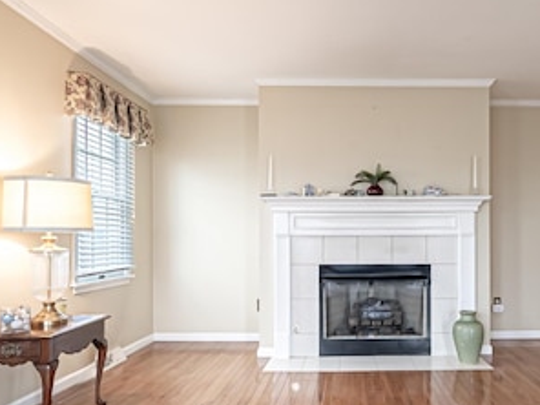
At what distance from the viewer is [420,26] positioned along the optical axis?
359cm

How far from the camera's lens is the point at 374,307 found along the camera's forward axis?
477 centimetres

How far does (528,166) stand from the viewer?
17.6ft

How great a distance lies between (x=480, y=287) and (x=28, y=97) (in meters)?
4.00

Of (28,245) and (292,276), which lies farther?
(292,276)

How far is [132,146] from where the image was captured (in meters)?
5.39

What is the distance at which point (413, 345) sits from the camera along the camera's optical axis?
15.2ft

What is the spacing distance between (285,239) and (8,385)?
7.86 ft

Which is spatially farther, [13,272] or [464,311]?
[464,311]

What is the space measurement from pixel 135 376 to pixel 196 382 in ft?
1.89

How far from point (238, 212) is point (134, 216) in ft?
3.41

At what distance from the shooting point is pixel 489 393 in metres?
3.44

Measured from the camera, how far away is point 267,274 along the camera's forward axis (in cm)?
494

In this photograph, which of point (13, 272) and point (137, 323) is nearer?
point (13, 272)

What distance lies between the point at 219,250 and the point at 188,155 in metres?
1.09

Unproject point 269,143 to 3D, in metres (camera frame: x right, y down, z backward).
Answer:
(0.03, -0.56, -4.97)

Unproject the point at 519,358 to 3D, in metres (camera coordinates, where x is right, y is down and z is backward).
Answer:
(2.36, 1.48, -4.39)

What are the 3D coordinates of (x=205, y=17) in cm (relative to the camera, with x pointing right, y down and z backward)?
(-41, -126, -369)

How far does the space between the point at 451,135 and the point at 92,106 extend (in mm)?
3169

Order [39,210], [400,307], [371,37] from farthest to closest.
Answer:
[400,307], [371,37], [39,210]

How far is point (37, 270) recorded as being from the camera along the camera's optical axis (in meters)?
3.44

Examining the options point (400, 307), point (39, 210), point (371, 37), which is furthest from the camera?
point (400, 307)

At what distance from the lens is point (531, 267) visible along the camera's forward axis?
5254 millimetres
